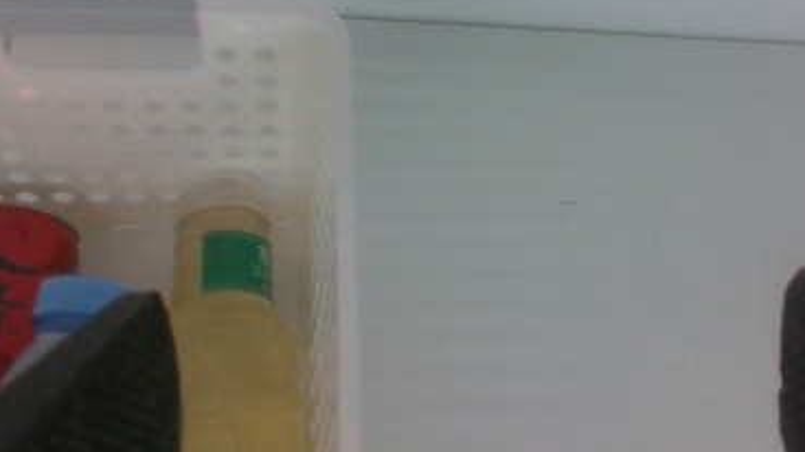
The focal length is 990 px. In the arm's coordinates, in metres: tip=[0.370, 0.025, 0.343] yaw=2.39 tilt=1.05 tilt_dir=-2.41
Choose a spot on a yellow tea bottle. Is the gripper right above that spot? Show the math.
Yellow tea bottle: at (240, 371)
Going straight down, the gripper lands: below the image
Error right in the image ≈ -0.048 m
Error up in the image ≈ 0.100 m
Image right, in the arm's axes = (cos(yaw), sin(yaw)) = (cos(2.39), sin(2.39)) = (-0.731, 0.683)
Image up, in the arm's axes = (-sin(yaw), cos(yaw)) = (-0.683, -0.731)
Move = error right × image right + error up × image up = -0.048 × (-0.731, 0.683) + 0.100 × (-0.683, -0.731) = (-0.033, -0.106) m
New position = tip + move = (0.370, 0.025) + (-0.033, -0.106) = (0.337, -0.081) m
Distance to move = √((-0.033)² + (-0.106)²) = 0.111 m
Lined up (within 0.02 m)? 0.111 ≥ 0.02, so no
